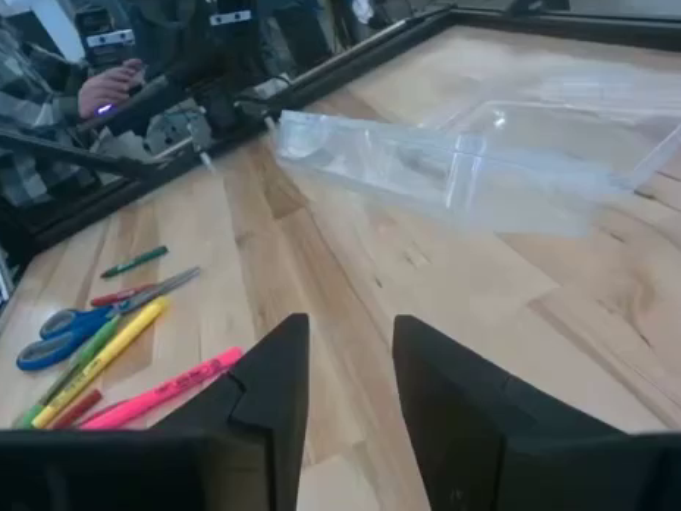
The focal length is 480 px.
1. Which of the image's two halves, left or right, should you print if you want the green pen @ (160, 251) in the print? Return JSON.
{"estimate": "left"}
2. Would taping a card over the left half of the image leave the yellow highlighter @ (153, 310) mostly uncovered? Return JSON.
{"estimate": "no"}
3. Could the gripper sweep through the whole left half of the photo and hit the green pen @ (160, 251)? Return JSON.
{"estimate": "yes"}
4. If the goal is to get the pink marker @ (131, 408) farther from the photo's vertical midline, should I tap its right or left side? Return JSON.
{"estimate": "right"}
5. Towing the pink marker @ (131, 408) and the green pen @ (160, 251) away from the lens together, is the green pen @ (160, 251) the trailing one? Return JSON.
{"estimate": "no"}
